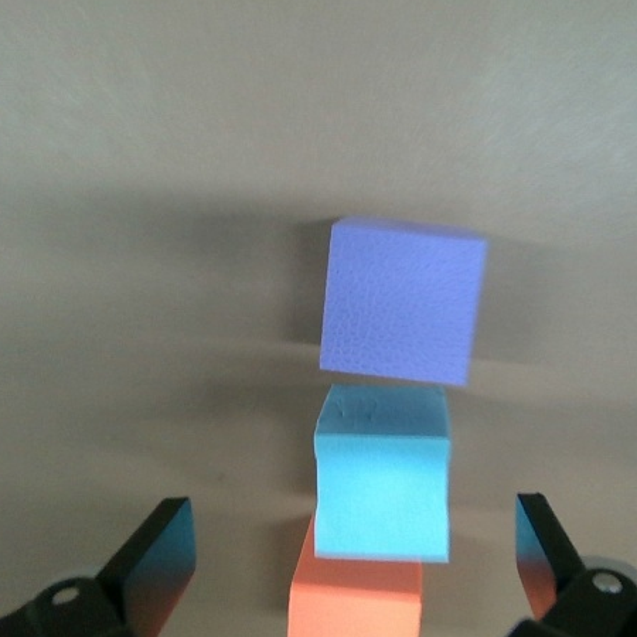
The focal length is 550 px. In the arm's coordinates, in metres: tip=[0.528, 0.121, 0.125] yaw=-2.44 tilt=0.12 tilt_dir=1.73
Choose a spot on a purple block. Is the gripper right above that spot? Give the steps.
Purple block: at (402, 302)
Spot straight below the gripper: (373, 414)
Offset right in the picture ≈ 0.012 m
Offset up in the picture ≈ 0.047 m
Picture right, in the arm's axes = (cos(yaw), sin(yaw)) = (cos(-2.44), sin(-2.44)) = (-0.764, -0.645)
Picture up, in the arm's axes = (-sin(yaw), cos(yaw)) = (0.645, -0.764)
Move = offset right × picture right + offset up × picture up = 0.012 × (-0.764, -0.645) + 0.047 × (0.645, -0.764) = (0.021, -0.044) m
Target = tip + move = (0.528, 0.121) + (0.021, -0.044) = (0.549, 0.077) m
Distance to move = √(0.021² + (-0.044)²) = 0.049 m
Lined up (within 0.02 m)? 0.049 ≥ 0.02, so no
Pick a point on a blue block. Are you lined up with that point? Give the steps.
Blue block: at (381, 489)
Spot straight below the gripper: (373, 414)
Offset right in the picture ≈ 0.004 m
Offset up in the picture ≈ -0.027 m
Picture right, in the arm's axes = (cos(yaw), sin(yaw)) = (cos(-2.44), sin(-2.44)) = (-0.764, -0.645)
Picture up, in the arm's axes = (-sin(yaw), cos(yaw)) = (0.645, -0.764)
Move = offset right × picture right + offset up × picture up = 0.004 × (-0.764, -0.645) + (-0.027) × (0.645, -0.764) = (-0.020, 0.018) m
Target = tip + move = (0.528, 0.121) + (-0.020, 0.018) = (0.508, 0.139) m
Distance to move = √((-0.020)² + 0.018²) = 0.027 m
Lined up (within 0.02 m)? 0.027 ≥ 0.02, so no
